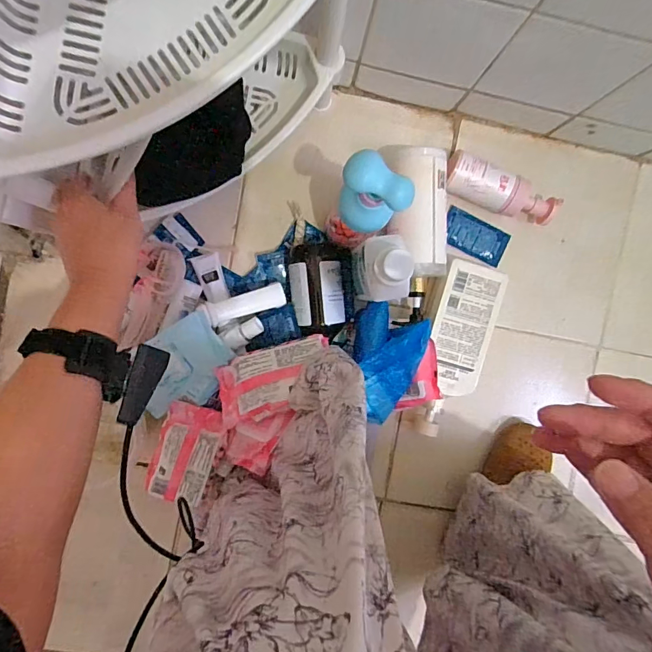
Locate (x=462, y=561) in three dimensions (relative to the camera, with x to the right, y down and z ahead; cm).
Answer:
(20.2, 34.8, 63.9)

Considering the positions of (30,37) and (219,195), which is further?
(219,195)

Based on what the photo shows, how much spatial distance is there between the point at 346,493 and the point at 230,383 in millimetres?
312

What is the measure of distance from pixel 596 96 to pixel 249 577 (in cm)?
66.0

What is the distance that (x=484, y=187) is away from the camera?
24.21 inches

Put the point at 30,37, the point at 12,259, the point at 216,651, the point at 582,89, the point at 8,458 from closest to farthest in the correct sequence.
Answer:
the point at 216,651 → the point at 8,458 → the point at 30,37 → the point at 582,89 → the point at 12,259

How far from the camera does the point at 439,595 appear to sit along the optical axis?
0.541 meters

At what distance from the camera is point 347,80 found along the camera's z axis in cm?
62.4

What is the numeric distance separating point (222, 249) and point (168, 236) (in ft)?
0.254

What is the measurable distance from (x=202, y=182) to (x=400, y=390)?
38.0 centimetres

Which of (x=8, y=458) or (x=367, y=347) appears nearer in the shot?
(x=8, y=458)

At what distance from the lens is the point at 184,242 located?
63.3cm

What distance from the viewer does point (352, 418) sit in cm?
38.6

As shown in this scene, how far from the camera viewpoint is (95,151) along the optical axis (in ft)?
1.041

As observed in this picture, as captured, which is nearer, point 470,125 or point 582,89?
point 582,89

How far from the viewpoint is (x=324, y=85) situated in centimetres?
53.3

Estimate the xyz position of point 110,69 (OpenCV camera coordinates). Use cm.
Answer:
(-17.8, -21.3, 35.8)

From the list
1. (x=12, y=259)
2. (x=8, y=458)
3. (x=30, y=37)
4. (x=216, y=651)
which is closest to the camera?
(x=216, y=651)

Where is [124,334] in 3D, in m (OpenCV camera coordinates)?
(-0.274, 0.011, 0.587)

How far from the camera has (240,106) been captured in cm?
53.9

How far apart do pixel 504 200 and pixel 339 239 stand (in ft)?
0.821

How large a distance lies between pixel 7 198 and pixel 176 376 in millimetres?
271

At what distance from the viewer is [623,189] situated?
0.689 metres
